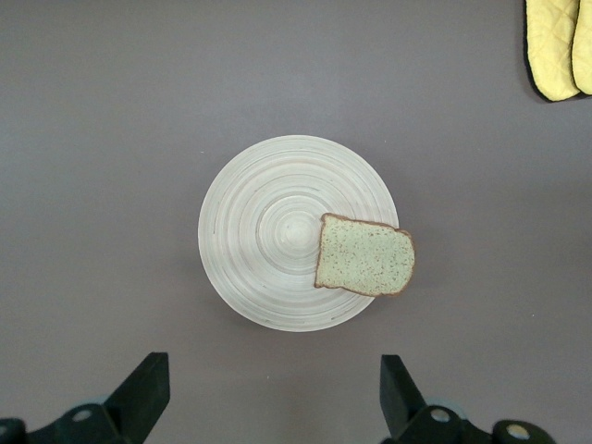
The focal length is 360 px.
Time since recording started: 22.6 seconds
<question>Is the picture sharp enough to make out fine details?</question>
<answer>Yes, it's fairly sharp, with the specks in the bread and the rings on the plate visible.</answer>
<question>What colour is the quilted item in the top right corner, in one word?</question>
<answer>Yellow</answer>
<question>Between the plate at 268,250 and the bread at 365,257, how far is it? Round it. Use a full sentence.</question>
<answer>The estimated distance from the plate at 268,250 to the bread at 365,257 is 15 cm.</answer>
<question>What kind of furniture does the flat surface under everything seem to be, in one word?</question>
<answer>Table</answer>
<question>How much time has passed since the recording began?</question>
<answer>22.6 seconds have passed since the recording started.</answer>
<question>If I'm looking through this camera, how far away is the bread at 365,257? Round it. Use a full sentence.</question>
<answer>The bread at 365,257 sits 53 cm from the camera.</answer>
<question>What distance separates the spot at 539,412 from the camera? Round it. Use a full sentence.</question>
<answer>In camera coordinates, the spot at 539,412 has a depth of 62 cm.</answer>
